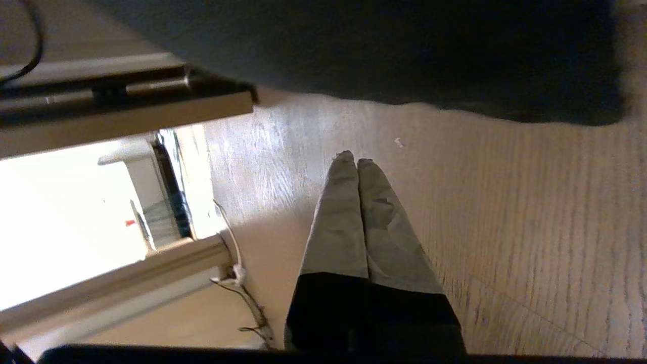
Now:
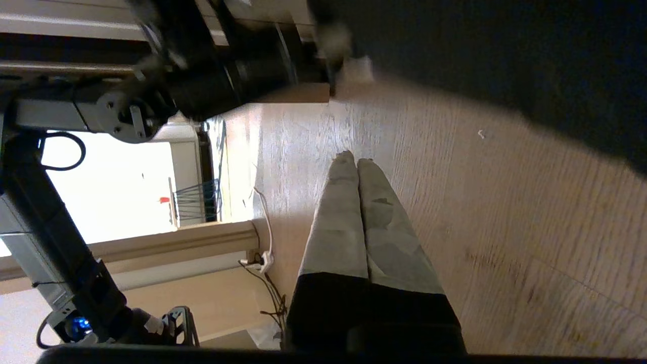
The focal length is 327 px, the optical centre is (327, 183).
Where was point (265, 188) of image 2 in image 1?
[222, 200]
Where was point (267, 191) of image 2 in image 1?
[225, 203]
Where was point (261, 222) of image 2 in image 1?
[227, 234]
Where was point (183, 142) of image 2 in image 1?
[139, 159]
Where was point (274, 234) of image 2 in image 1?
[240, 246]
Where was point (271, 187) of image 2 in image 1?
[227, 200]
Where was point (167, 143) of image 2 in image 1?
[122, 163]
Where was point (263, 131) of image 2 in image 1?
[208, 143]
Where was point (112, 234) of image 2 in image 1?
[83, 267]
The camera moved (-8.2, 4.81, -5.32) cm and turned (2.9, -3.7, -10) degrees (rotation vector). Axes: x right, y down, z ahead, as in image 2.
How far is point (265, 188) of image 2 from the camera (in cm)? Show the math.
In image 1: (222, 200)
Lens distortion: small
With the camera's turn undone = (222, 200) rotated by (-2.9, 3.7, 10) degrees = (242, 200)
Parallax in x = 242 - 265 = -23 px
Pixels from centre = 242 - 327 = -85 px
Depth = (focal length · move right - pixels from centre · move ahead) / parallax = (327 · (-8.2) - (-85) · (-5.32)) / (-23) = (-2681.4 - 452.2) / (-23) = -3133.6 / (-23) = 136.2 cm
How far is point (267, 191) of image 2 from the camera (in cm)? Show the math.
In image 1: (225, 203)
Lens distortion: small
With the camera's turn undone = (225, 203) rotated by (-2.9, 3.7, 10) degrees = (244, 203)
Parallax in x = 244 - 267 = -23 px
Pixels from centre = 244 - 327 = -83 px
Depth = (focal length · move right - pixels from centre · move ahead) / parallax = (327 · (-8.2) - (-83) · (-5.32)) / (-23) = (-2681.4 - 441.56) / (-23) = -3122.96 / (-23) = 135.8 cm
